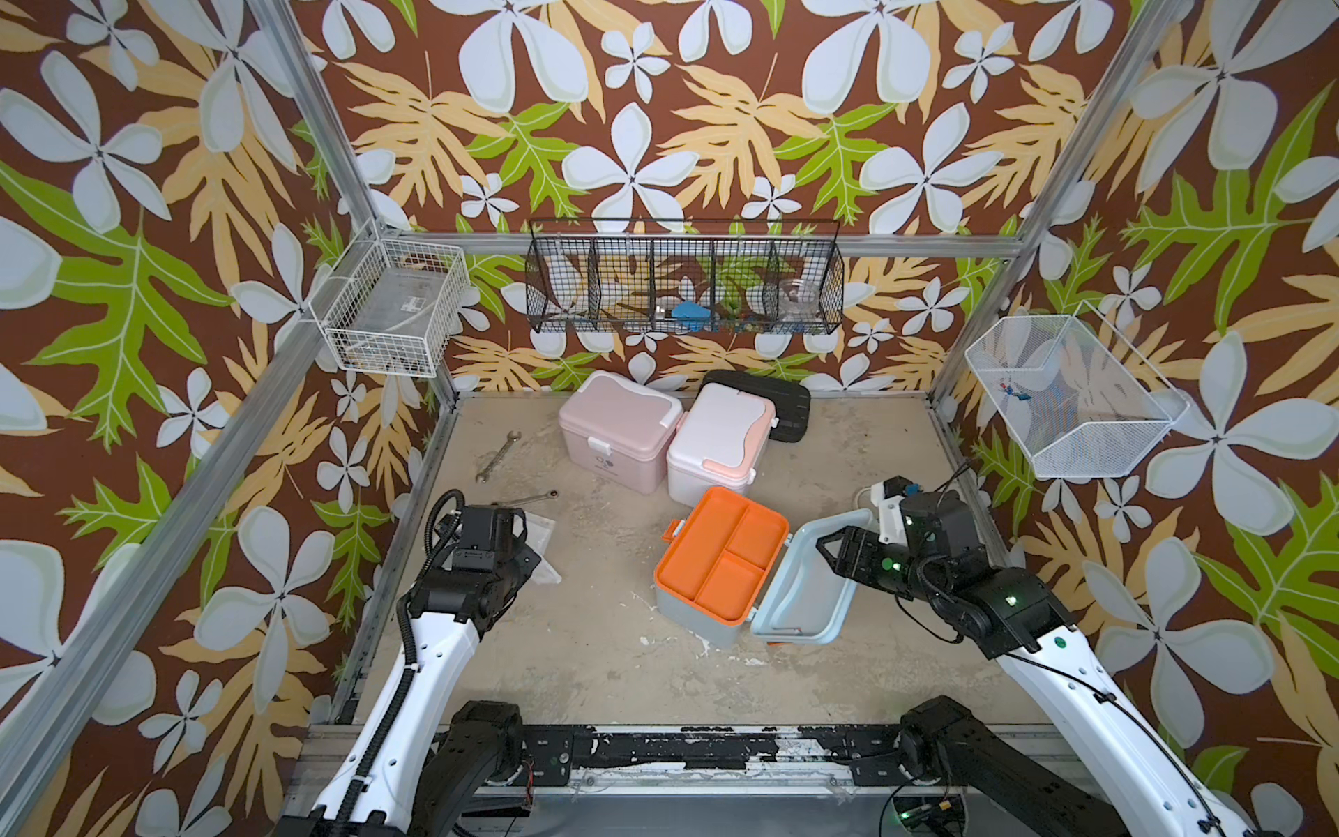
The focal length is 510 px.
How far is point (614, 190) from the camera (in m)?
0.889
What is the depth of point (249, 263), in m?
0.671
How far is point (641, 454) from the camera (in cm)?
94.9
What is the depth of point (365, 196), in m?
0.883
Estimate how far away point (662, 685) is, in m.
0.829
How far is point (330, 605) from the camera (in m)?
0.833
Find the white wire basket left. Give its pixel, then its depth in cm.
(394, 308), 87.1 cm
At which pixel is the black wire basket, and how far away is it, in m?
(787, 275), 0.989 m
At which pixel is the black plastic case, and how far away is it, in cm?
(791, 400), 115.2 cm
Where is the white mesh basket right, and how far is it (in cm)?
(1074, 398), 84.2 cm
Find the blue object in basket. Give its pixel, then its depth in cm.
(693, 316), 96.0 cm
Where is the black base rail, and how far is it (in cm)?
(520, 755), 69.7 cm
